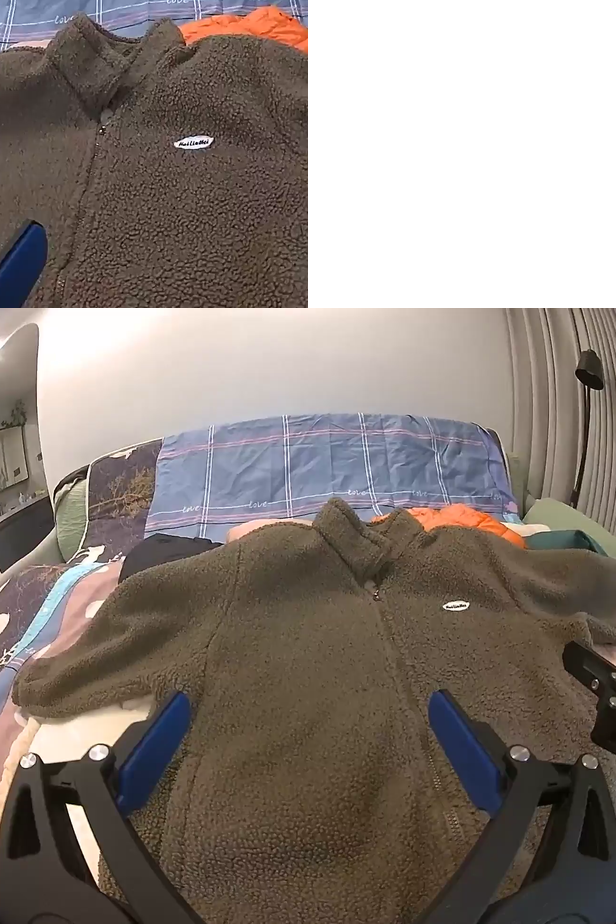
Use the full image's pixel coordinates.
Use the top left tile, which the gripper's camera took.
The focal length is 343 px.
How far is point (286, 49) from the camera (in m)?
0.388
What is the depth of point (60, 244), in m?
0.260
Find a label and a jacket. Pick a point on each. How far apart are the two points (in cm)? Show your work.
Label: at (192, 143), depth: about 35.9 cm
Jacket: at (197, 206), depth: about 28.8 cm
Offset in the image plane: about 5.1 cm
Depth offset = 35.9 - 28.8 = 7.1 cm
Total distance = sqrt(offset in the image plane^2 + depth offset^2) = sqrt(5.1^2 + 7.1^2) = 8.7 cm
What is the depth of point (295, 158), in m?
0.312
